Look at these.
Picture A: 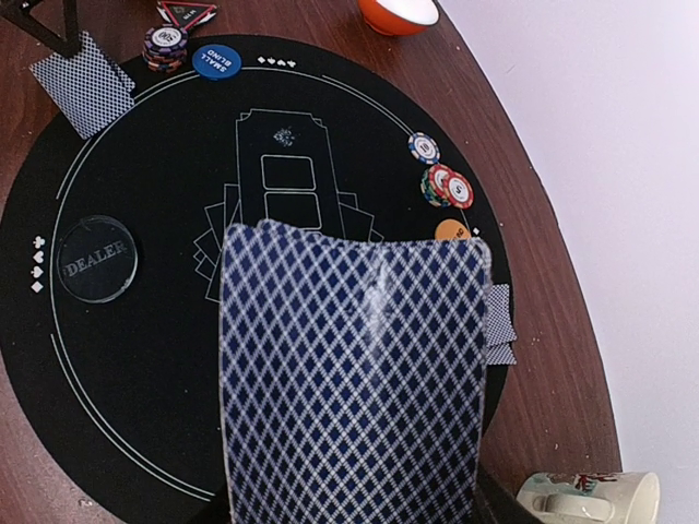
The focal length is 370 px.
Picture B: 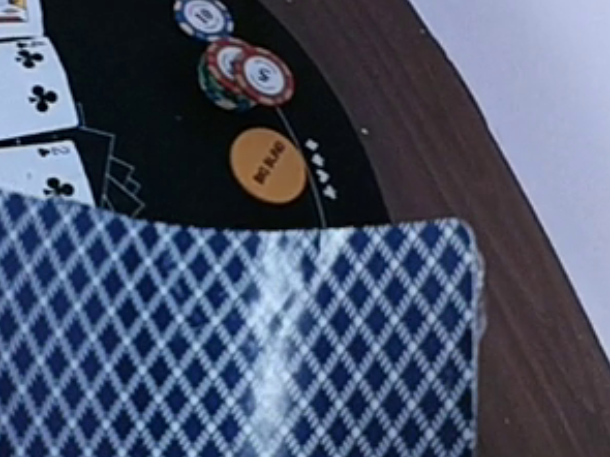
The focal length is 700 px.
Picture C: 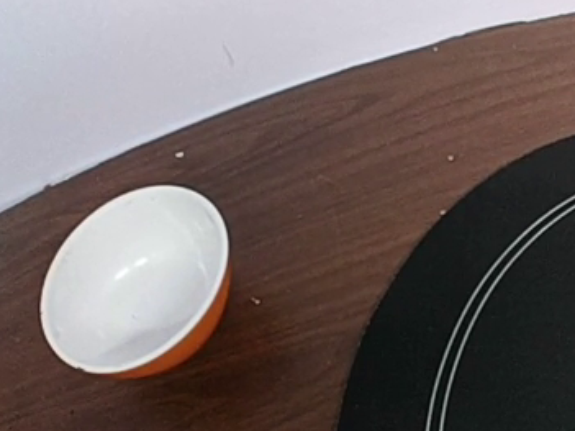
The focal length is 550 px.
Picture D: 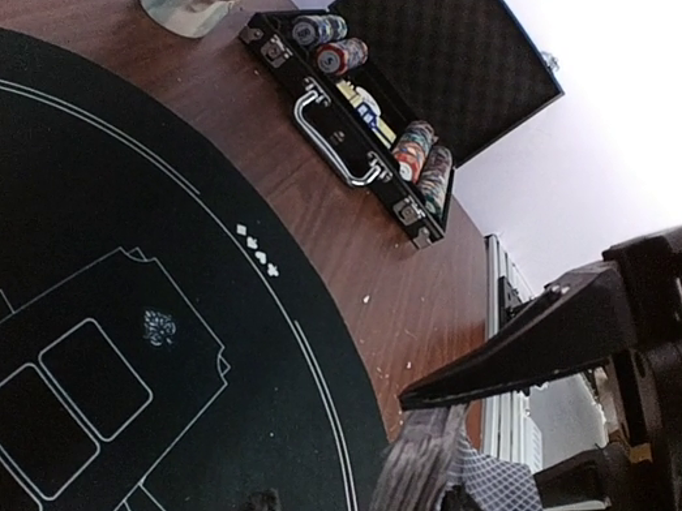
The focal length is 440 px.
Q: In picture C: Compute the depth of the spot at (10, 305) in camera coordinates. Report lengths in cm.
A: 38.4 cm
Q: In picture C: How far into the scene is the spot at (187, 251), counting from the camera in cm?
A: 32.6 cm
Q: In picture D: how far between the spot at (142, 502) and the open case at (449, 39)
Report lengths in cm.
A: 61.2 cm
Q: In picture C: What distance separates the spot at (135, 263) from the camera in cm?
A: 33.4 cm
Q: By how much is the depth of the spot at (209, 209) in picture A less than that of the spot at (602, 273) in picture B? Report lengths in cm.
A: 25.2 cm
